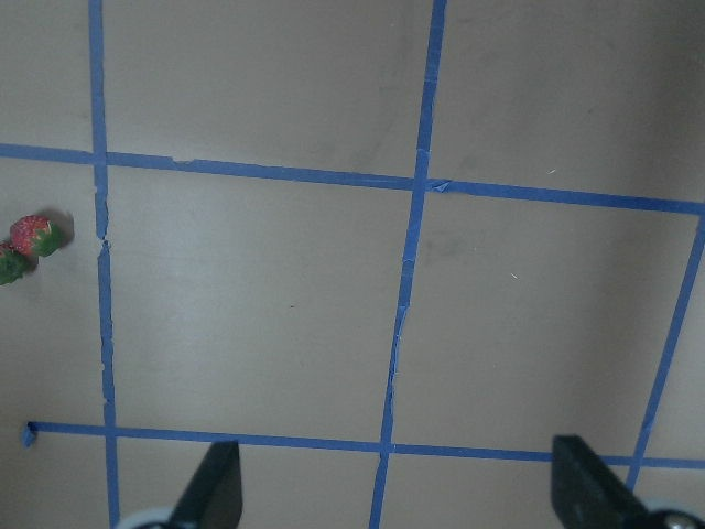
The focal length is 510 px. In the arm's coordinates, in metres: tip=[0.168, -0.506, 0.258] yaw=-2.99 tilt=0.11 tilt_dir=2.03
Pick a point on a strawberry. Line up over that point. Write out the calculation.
Strawberry: pixel (35, 234)
Where the gripper would land: (360, 270)
Offset right in the image ~ -0.237 m
Offset up in the image ~ 0.040 m
Image right, in the arm's axes = (cos(yaw), sin(yaw)) = (cos(-2.99), sin(-2.99)) = (-0.989, -0.151)
Image up, in the arm's axes = (-sin(yaw), cos(yaw)) = (0.151, -0.989)
Move = offset right * image right + offset up * image up = -0.237 * (-0.989, -0.151) + 0.040 * (0.151, -0.989) = (0.240, -0.004) m
New position = tip + move = (0.168, -0.506) + (0.240, -0.004) = (0.408, -0.510) m
Length of the move = sqrt(0.240**2 + (-0.004)**2) = 0.240 m
Already lined up (within 0.02 m)? 0.240 >= 0.02, so no
